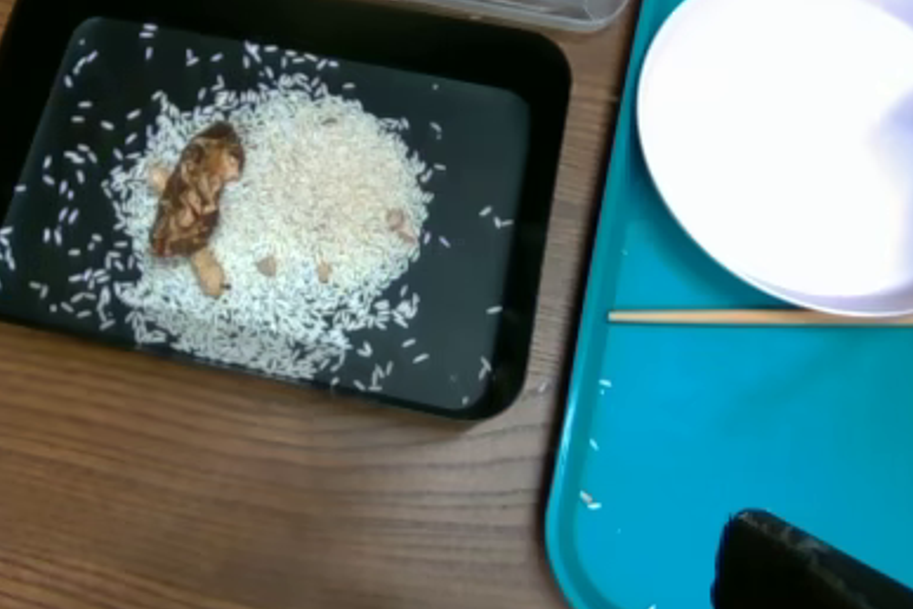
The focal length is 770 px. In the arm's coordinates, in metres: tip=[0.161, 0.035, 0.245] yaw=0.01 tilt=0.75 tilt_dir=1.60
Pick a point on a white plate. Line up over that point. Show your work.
White plate: at (841, 116)
Spot straight below the gripper: (359, 514)
Gap right in the image ≈ 0.237 m
Gap up in the image ≈ 0.190 m
Image right, in the arm's axes = (cos(yaw), sin(yaw)) = (cos(0.01), sin(0.01)) = (1.000, 0.010)
Image up, in the arm's axes = (-sin(yaw), cos(yaw)) = (-0.010, 1.000)
Move = gap right * image right + gap up * image up = 0.237 * (1.000, 0.010) + 0.190 * (-0.010, 1.000) = (0.235, 0.192) m
Target = tip + move = (0.161, 0.035) + (0.235, 0.192) = (0.396, 0.227) m
Distance to move = sqrt(0.235^2 + 0.192^2) = 0.303 m
Lined up before the move (within 0.02 m)? 0.303 >= 0.02, so no
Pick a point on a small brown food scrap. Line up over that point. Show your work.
Small brown food scrap: at (213, 159)
Spot straight below the gripper: (359, 514)
Gap right in the image ≈ -0.071 m
Gap up in the image ≈ 0.162 m
Image right, in the arm's axes = (cos(yaw), sin(yaw)) = (cos(0.01), sin(0.01)) = (1.000, 0.010)
Image up, in the arm's axes = (-sin(yaw), cos(yaw)) = (-0.010, 1.000)
Move = gap right * image right + gap up * image up = -0.071 * (1.000, 0.010) + 0.162 * (-0.010, 1.000) = (-0.073, 0.161) m
Target = tip + move = (0.161, 0.035) + (-0.073, 0.161) = (0.088, 0.196) m
Distance to move = sqrt((-0.073)^2 + 0.161^2) = 0.177 m
Lined up before the move (within 0.02 m)? 0.177 >= 0.02, so no
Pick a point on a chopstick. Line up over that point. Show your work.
Chopstick: at (720, 315)
Spot straight below the gripper: (359, 514)
Gap right in the image ≈ 0.167 m
Gap up in the image ≈ 0.090 m
Image right, in the arm's axes = (cos(yaw), sin(yaw)) = (cos(0.01), sin(0.01)) = (1.000, 0.010)
Image up, in the arm's axes = (-sin(yaw), cos(yaw)) = (-0.010, 1.000)
Move = gap right * image right + gap up * image up = 0.167 * (1.000, 0.010) + 0.090 * (-0.010, 1.000) = (0.166, 0.092) m
Target = tip + move = (0.161, 0.035) + (0.166, 0.092) = (0.327, 0.127) m
Distance to move = sqrt(0.166^2 + 0.092^2) = 0.190 m
Lined up before the move (within 0.02 m)? 0.190 >= 0.02, so no
